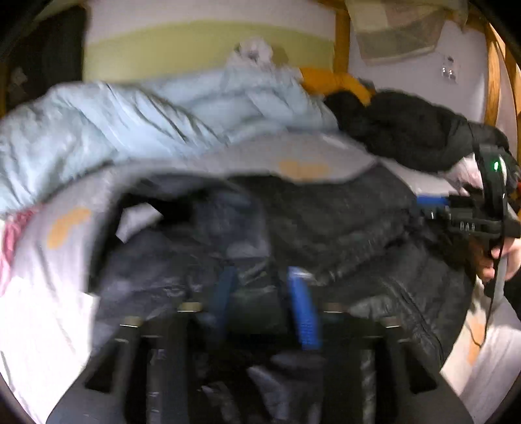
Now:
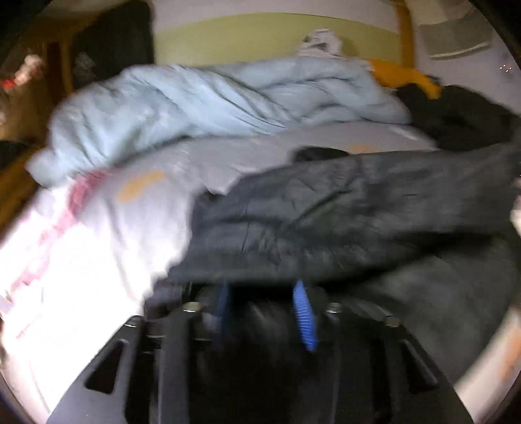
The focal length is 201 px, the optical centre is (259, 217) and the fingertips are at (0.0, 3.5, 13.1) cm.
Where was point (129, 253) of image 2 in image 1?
[65, 310]
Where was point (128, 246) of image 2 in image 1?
[62, 303]
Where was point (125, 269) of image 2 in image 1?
[63, 327]
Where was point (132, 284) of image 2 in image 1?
[73, 340]
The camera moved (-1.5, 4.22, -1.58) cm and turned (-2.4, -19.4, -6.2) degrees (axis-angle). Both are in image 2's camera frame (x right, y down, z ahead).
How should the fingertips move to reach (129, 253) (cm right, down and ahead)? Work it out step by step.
Match in image 1: (65, 310)
Lens distortion: too large to triangulate
Estimated depth: about 24.2 cm
Right of the camera: about -18.6 cm
Down from the camera: about 5.2 cm
Offset = (right, down, depth) - fingertips = (-18.6, 5.2, 24.2) - (0.0, 3.5, 13.1) = (-18.6, 1.7, 11.1) cm
Is that point where the fingertips would close? no
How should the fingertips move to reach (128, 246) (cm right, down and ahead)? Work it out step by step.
Match in image 1: (62, 303)
Lens distortion: too large to triangulate
Estimated depth: about 25.5 cm
Right of the camera: about -19.7 cm
Down from the camera: about 4.4 cm
Offset = (right, down, depth) - fingertips = (-19.7, 4.4, 25.5) - (0.0, 3.5, 13.1) = (-19.7, 0.9, 12.4) cm
Is that point where the fingertips would close? no
